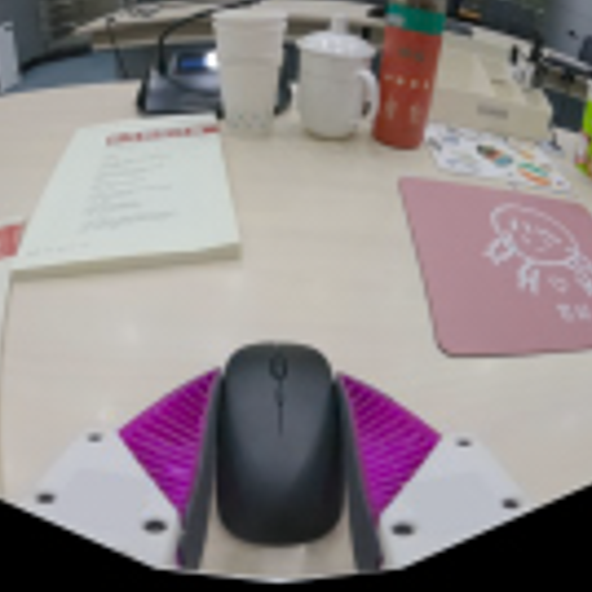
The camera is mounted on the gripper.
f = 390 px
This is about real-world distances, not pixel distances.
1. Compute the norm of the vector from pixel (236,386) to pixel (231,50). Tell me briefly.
The straight-line distance between pixel (236,386) and pixel (231,50) is 13 in.
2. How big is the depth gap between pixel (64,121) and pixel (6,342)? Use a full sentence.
The difference in camera distance, pixel (64,121) minus pixel (6,342), is 9 in.
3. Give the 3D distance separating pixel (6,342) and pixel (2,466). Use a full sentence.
The real-world distance between pixel (6,342) and pixel (2,466) is approximately 4 in.
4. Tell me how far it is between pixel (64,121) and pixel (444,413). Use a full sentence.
In the real scene, pixel (64,121) and pixel (444,413) are separated by 23 in, point to point.
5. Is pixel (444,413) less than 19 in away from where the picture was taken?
yes
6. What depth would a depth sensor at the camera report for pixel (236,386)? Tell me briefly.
From the lens, pixel (236,386) is about 6 in away.
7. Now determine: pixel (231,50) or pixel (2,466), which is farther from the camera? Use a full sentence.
Of the two, pixel (231,50) and pixel (2,466), the farther is pixel (231,50).
